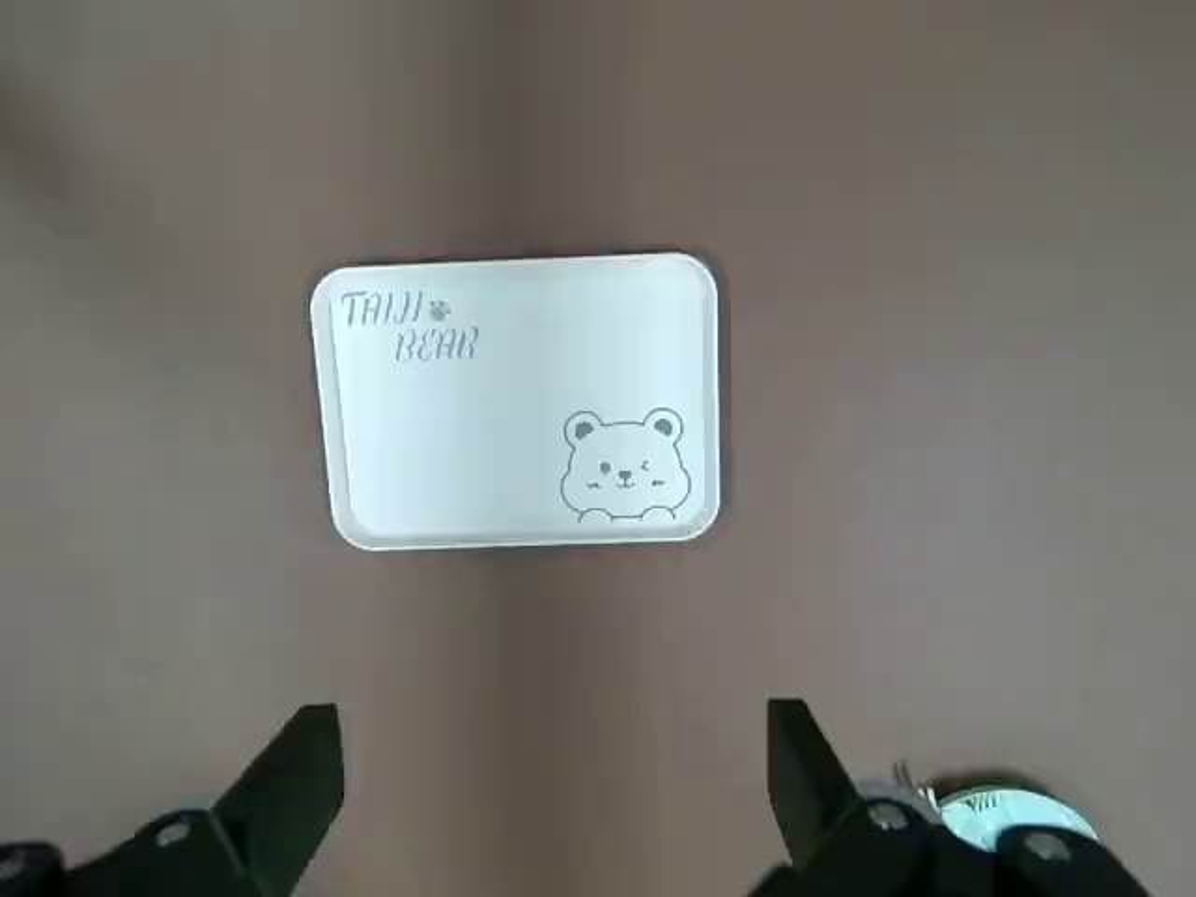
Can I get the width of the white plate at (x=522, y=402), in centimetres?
31

